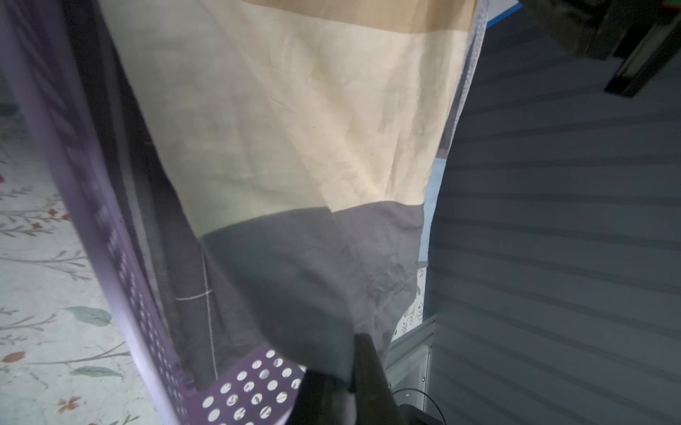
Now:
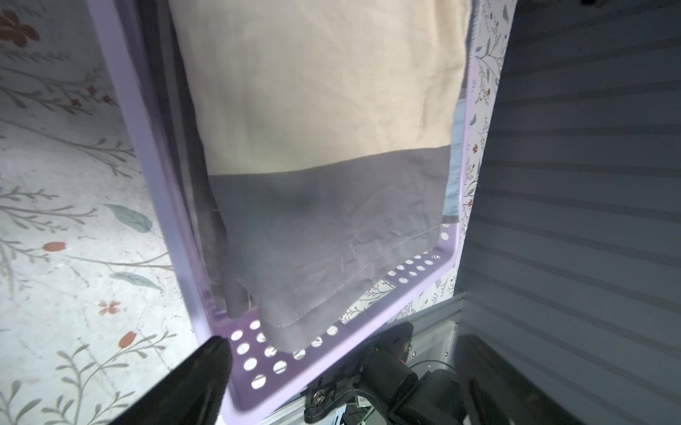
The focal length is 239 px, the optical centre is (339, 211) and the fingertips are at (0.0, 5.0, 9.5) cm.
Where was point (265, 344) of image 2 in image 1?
[235, 407]
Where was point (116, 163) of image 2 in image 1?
[76, 269]
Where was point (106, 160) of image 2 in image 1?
[66, 268]
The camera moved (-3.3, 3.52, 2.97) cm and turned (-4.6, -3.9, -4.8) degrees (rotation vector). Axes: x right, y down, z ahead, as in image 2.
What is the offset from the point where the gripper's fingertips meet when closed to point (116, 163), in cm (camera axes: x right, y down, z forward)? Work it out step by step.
Match in image 1: (76, 269)
Lens distortion: small, but non-square pixels can throw off triangulation
Estimated depth ≈ 14.1 cm
Right of the camera = (x − centre x) × depth ÷ focal length = (116 − 339) × 14.1 ÷ 239 = -13.2 cm
Down from the camera = (y − centre y) × depth ÷ focal length = (163 − 211) × 14.1 ÷ 239 = -2.8 cm
Offset = (right, down, depth) − fingertips = (-13.2, -2.8, 14.1) − (0.0, 5.0, 9.5) = (-13.2, -7.8, 4.6) cm
If I closed now, would that point be between the fingertips? no
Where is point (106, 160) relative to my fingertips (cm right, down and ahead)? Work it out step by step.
Match in image 1: (66, 268)
Lens distortion: small, but non-square pixels can throw off triangulation
Estimated depth ≈ 13.8 cm
Right of the camera ≈ -13.5 cm
Down from the camera ≈ -2.8 cm
Offset = (right, down, depth) − fingertips = (-13.5, -2.8, 13.8) − (0.0, 5.0, 9.5) = (-13.5, -7.8, 4.3) cm
If I closed now, would that point be between the fingertips? no
